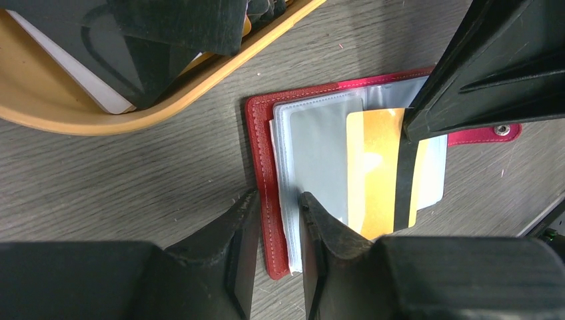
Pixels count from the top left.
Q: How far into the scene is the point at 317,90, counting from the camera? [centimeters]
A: 15.2
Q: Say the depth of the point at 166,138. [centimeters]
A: 12.3
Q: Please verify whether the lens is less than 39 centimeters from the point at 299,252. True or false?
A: True.
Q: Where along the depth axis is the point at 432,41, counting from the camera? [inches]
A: 7.6
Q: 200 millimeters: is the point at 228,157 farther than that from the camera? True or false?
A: False.
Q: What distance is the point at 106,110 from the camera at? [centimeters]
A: 9.4
